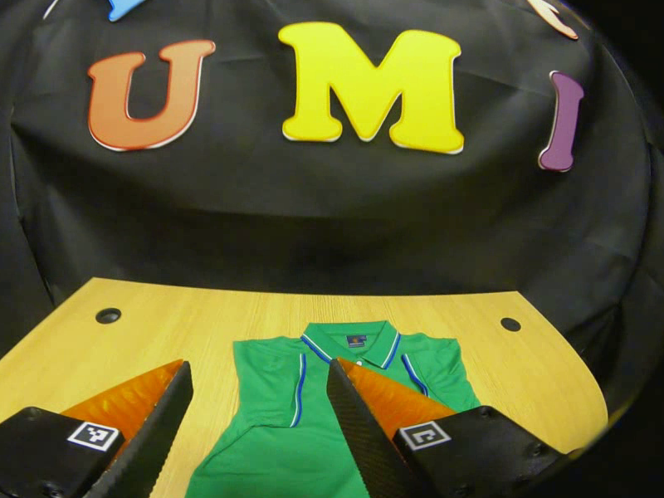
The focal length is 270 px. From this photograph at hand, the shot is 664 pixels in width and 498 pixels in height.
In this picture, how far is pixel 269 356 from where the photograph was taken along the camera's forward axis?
0.35m

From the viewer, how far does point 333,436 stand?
0.785 feet

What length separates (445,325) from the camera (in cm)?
48.4

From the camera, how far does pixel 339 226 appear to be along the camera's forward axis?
0.48m

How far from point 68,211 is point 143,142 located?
0.900 ft

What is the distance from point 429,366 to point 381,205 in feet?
1.05

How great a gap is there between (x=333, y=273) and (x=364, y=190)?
19.3 cm

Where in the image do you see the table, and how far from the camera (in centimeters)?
[129, 353], 29.0 centimeters

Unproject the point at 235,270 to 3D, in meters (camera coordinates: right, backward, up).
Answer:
(-0.189, -0.494, -0.049)

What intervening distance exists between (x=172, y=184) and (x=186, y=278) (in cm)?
22.4

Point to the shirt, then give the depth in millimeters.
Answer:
(305,453), 212 millimeters

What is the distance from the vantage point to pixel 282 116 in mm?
386

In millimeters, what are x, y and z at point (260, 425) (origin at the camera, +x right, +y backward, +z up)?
(-69, -240, -235)

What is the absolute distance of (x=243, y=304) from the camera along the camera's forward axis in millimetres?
475

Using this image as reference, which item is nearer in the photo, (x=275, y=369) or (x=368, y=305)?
(x=275, y=369)

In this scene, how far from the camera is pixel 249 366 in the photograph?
0.33m

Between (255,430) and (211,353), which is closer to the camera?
(255,430)

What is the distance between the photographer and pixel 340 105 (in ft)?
1.30

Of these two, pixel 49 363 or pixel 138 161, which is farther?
pixel 138 161
